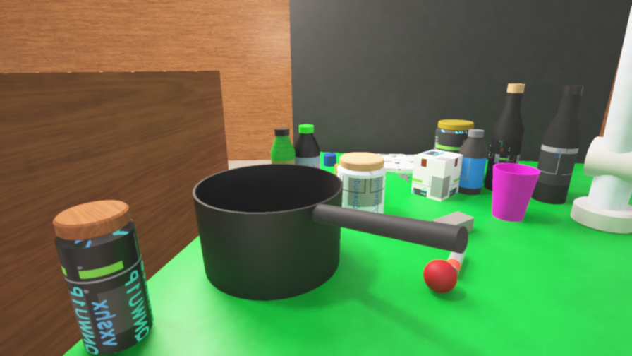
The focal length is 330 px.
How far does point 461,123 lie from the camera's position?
766 millimetres

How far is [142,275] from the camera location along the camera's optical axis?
333 mm

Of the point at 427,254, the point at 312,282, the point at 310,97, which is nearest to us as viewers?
the point at 312,282

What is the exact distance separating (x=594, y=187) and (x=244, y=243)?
598 mm

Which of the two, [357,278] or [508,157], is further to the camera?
[508,157]

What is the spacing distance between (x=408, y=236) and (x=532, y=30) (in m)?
0.915

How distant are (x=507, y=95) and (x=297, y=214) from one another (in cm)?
58.1

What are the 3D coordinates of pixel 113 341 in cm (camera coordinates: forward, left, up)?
(31.5, 19.2, -15.5)

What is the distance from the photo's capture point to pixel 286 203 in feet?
1.851

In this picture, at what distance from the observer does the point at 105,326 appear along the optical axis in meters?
0.308

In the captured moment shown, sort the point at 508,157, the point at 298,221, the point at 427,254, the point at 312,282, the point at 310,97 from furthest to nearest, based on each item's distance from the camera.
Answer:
the point at 310,97
the point at 508,157
the point at 427,254
the point at 312,282
the point at 298,221

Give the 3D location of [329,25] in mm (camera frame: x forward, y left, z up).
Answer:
(1000, -39, 459)

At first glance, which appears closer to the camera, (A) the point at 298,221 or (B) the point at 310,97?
(A) the point at 298,221

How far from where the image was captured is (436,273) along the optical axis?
0.394 m

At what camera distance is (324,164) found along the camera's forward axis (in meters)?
0.944

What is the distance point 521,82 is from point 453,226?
0.886 meters

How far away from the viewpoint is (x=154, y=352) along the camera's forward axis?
326mm

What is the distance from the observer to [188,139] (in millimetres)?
951

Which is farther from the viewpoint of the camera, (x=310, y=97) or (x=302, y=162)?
(x=310, y=97)

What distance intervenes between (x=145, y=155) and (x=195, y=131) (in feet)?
0.731

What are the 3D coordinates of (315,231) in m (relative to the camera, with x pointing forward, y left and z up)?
(0.391, 0.000, -0.063)

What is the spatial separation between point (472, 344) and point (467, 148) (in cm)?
46.7

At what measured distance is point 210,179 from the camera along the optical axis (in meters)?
0.485
